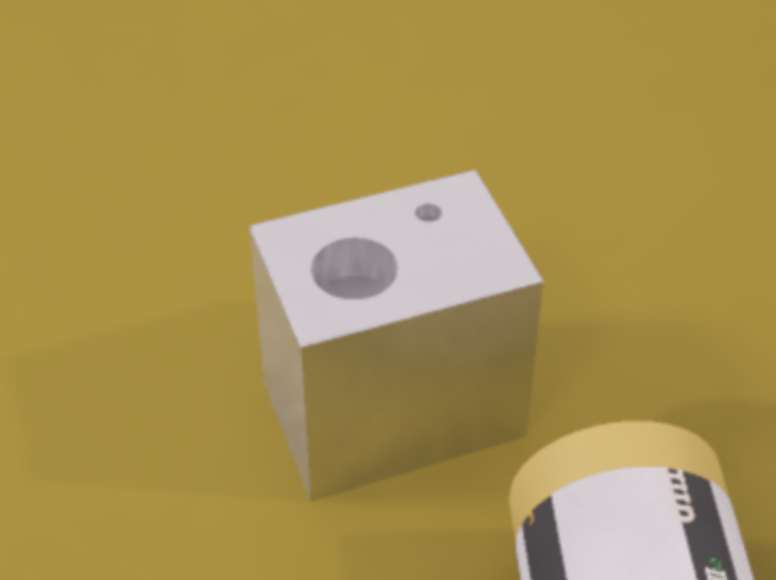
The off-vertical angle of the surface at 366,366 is 0°.
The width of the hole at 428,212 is 0.3 inches.
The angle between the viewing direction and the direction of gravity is 43°.
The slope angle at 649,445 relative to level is 9°.
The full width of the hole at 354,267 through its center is 1.0 inches.
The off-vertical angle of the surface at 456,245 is 90°.
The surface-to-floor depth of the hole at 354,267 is 0.6 inches.
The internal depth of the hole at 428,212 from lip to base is 0.2 inches.
